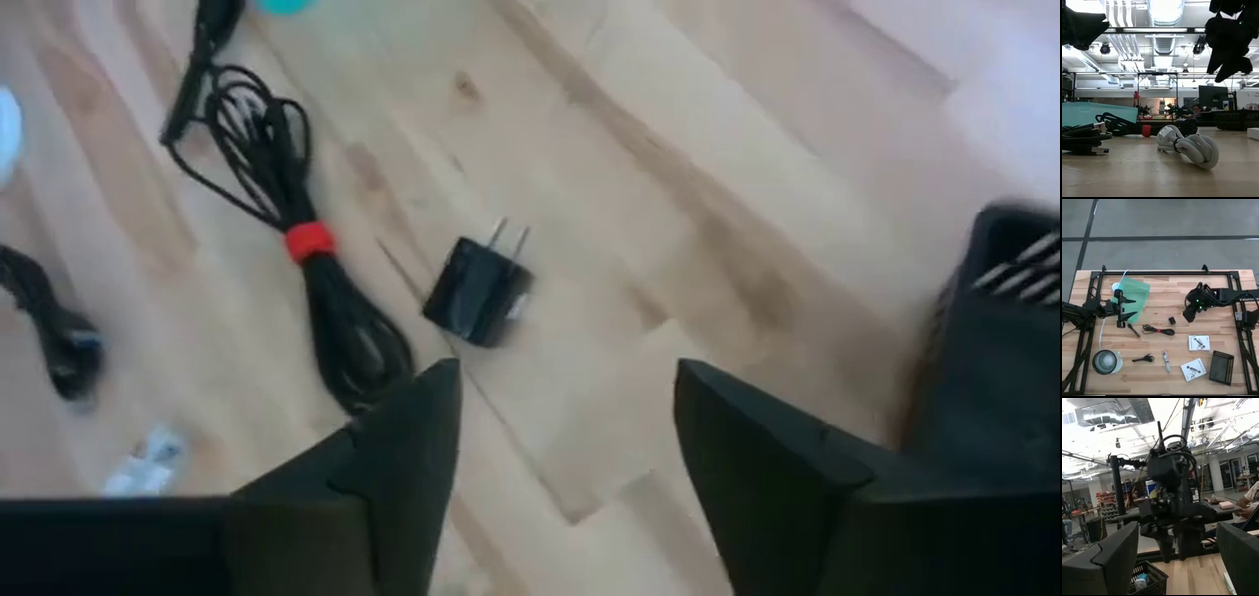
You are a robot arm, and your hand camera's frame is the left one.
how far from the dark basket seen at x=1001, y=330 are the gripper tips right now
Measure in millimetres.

179 mm

